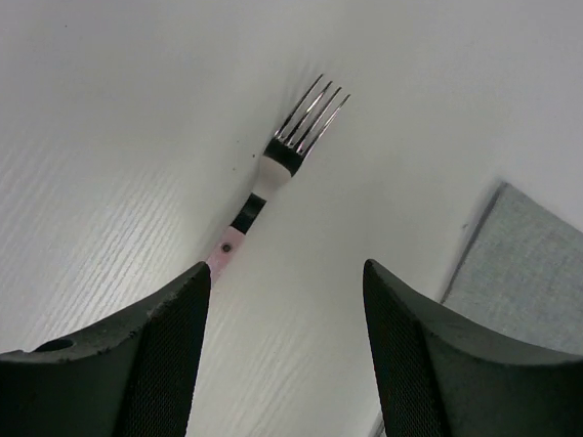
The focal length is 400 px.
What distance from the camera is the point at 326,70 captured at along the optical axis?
24.9 centimetres

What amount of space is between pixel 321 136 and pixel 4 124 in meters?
0.179

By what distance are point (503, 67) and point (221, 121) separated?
0.195 meters

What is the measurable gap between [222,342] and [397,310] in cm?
16.8

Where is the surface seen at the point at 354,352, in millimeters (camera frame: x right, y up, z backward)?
(41, -88, -263)

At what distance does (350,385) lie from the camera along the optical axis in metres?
0.264

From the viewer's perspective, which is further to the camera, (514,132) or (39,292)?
(514,132)

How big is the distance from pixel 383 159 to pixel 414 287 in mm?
88

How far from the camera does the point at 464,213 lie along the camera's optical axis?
27.3 cm

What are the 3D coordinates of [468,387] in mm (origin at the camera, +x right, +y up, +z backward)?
(28, -26, -63)

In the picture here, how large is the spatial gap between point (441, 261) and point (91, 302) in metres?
0.221

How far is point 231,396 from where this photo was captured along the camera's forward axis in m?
0.249

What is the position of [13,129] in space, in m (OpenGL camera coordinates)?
(-0.153, 0.049, -0.217)

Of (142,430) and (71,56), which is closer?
(142,430)

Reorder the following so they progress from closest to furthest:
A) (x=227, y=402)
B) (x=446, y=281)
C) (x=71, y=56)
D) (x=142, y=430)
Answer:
(x=142, y=430)
(x=71, y=56)
(x=227, y=402)
(x=446, y=281)

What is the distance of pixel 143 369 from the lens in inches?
3.22

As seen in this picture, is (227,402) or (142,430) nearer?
(142,430)

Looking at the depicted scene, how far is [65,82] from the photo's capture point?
0.221 m

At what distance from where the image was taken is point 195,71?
0.234 metres

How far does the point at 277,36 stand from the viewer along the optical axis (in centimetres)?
24.2

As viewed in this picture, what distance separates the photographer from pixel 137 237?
233 millimetres

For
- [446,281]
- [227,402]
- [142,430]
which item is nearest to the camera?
[142,430]

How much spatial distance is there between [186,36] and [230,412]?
23.0cm
